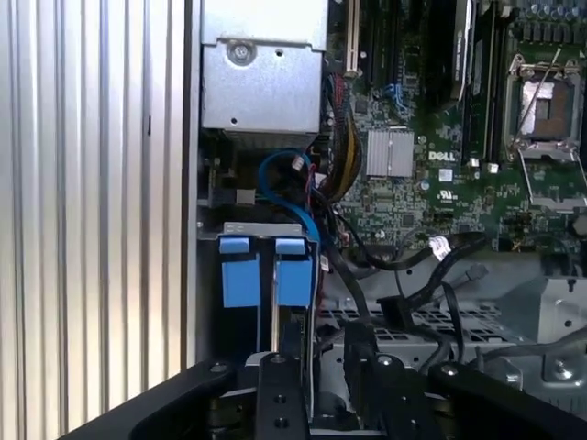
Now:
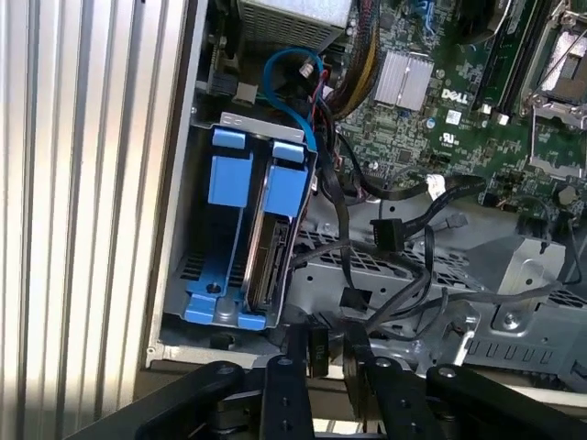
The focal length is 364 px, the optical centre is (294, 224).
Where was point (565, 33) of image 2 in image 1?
[527, 82]
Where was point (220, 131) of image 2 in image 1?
[225, 240]
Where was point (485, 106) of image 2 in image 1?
[473, 160]
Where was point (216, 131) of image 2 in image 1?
[222, 240]
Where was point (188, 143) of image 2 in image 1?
[198, 257]
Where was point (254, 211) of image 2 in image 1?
[270, 305]
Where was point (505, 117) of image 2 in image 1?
[495, 166]
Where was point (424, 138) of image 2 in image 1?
[422, 200]
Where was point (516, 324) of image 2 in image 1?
[570, 372]
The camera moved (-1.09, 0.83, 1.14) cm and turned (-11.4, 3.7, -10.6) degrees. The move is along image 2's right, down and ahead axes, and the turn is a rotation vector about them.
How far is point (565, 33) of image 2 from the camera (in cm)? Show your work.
Same point in image 1: (527, 82)
Lens distortion: small
Without the rotation = (527, 82) rotated by (11.4, -3.7, 10.6) degrees = (544, 47)
Parallax in x = 544 - 565 = -21 px
Pixels from centre = 544 - 294 = 250 px
Depth = (focal length * move right - pixels from centre * move ahead) / parallax = (364 * (-1.09) - 250 * 1.14) / (-21) = (-396.76 - 285) / (-21) = -681.76 / (-21) = 32.5 cm
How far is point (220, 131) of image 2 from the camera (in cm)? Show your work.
Same point in image 1: (225, 240)
Lens distortion: small
Without the rotation = (225, 240) rotated by (11.4, -3.7, 10.6) degrees = (204, 152)
Parallax in y = 152 - 131 = 21 px
Pixels from centre = 152 - 224 = -72 px
Depth = (focal length * move down - pixels from centre * move ahead) / parallax = (364 * 0.83 - (-72) * 1.14) / 21 = (302.12 - (-82.08)) / 21 = 384.2 / 21 = 18.3 cm
